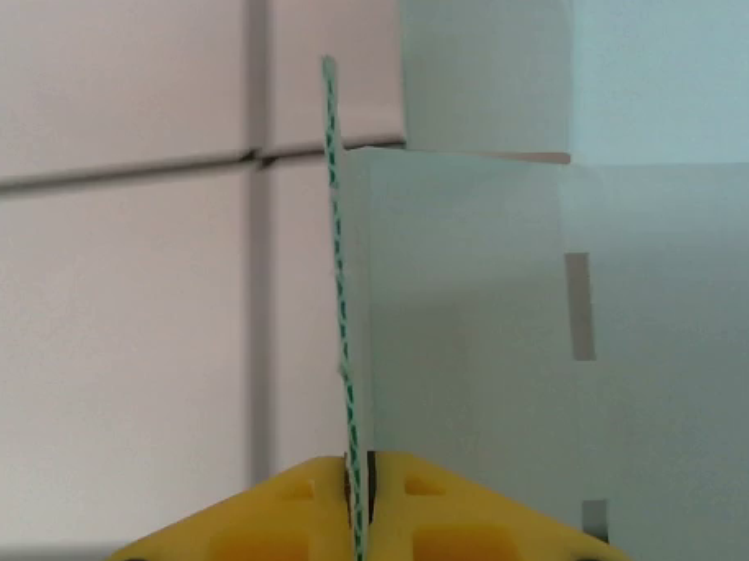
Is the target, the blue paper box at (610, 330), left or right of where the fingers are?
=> right
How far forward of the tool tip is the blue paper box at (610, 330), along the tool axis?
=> around 5.9 cm
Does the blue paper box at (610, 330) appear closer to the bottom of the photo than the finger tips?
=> no
